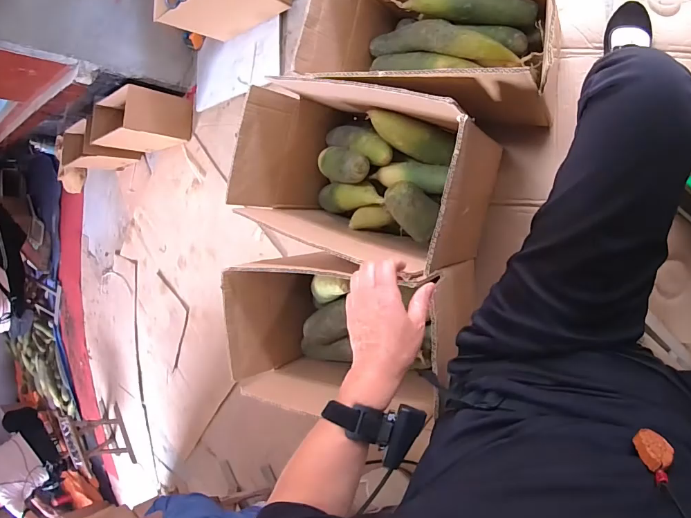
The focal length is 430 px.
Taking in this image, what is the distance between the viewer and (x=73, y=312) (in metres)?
2.018

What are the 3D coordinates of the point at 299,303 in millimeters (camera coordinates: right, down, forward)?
(-89, 86, 813)

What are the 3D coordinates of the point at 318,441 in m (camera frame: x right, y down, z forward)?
(-0.032, 0.173, 0.382)

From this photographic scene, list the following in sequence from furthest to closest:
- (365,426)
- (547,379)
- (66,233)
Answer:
(66,233), (365,426), (547,379)

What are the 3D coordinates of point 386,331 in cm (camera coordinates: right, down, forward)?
(3.9, 7.2, 41.7)

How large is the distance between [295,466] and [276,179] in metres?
0.502

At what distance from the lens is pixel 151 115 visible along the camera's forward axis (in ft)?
3.434

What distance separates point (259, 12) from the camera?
3.052 feet

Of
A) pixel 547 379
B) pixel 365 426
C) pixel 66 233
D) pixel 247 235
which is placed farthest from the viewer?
pixel 66 233

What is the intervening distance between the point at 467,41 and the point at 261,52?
2.221 ft

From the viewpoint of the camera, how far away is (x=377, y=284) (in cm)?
44.0

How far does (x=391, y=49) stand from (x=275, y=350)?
1.878 feet

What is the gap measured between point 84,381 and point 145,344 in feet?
3.190

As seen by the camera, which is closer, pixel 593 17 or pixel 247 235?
pixel 593 17

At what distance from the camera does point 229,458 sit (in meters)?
1.265

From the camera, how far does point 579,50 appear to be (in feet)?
2.048

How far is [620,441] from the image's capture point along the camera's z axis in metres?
0.234

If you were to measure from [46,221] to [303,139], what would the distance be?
2.278 metres

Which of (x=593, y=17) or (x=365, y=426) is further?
(x=593, y=17)

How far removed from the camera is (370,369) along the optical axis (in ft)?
1.339

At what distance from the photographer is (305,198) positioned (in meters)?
0.805

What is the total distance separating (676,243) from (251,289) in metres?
0.727

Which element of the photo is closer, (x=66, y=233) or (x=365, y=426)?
(x=365, y=426)
